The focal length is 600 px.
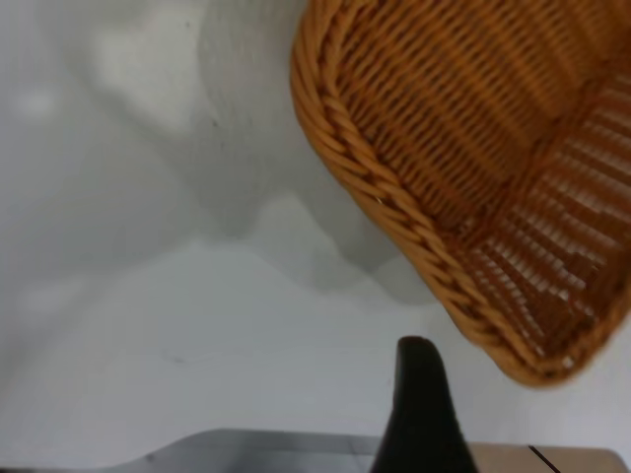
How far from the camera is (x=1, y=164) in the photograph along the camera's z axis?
0.811 ft

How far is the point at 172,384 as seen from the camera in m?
0.301

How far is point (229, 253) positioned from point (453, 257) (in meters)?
0.113

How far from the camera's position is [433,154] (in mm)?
317

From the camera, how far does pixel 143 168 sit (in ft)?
0.884

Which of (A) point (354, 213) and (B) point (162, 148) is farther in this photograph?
(A) point (354, 213)

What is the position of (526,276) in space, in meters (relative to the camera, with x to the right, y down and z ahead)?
(0.103, 0.016, 0.304)

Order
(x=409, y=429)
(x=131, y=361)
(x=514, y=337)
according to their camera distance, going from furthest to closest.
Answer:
(x=131, y=361) → (x=514, y=337) → (x=409, y=429)

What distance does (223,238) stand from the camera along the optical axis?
0.292m

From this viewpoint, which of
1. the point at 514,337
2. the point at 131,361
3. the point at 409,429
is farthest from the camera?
the point at 131,361

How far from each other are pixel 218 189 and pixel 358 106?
7.9cm

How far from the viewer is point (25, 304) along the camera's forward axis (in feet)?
0.868

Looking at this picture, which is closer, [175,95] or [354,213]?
[175,95]

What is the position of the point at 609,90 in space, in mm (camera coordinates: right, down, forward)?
(153, -82, 325)

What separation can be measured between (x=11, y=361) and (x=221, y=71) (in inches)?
6.22

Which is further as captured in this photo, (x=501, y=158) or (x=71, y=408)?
(x=501, y=158)

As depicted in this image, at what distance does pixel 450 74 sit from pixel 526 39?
46 mm

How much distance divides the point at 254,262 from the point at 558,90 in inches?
7.35

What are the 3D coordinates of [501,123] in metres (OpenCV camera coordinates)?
(0.096, -0.064, 0.325)

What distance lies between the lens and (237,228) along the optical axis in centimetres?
29.4

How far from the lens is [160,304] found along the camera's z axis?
28.8 cm

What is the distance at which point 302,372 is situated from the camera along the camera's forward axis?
0.330 meters

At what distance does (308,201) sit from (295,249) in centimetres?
2.6
